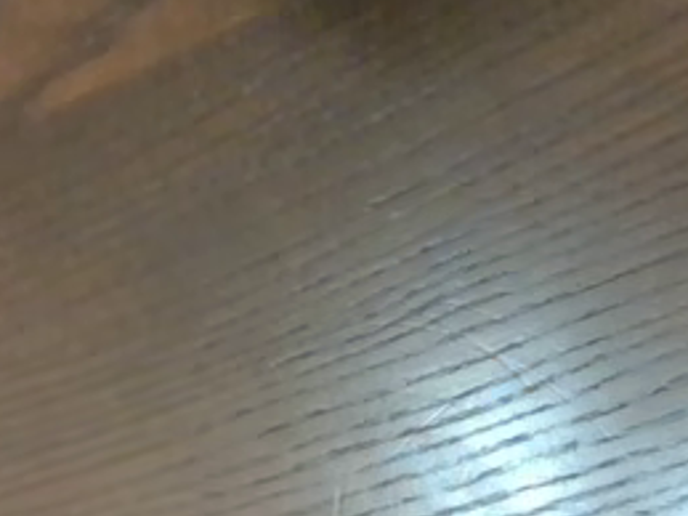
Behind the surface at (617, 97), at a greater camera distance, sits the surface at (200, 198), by 4 centimeters.
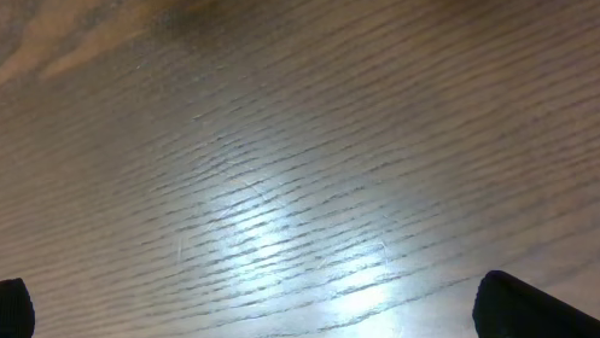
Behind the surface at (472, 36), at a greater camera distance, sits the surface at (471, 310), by 4 centimeters.
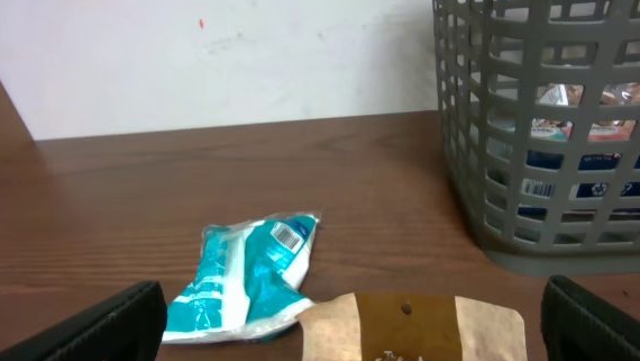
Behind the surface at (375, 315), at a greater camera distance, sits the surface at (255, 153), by 31 centimeters.
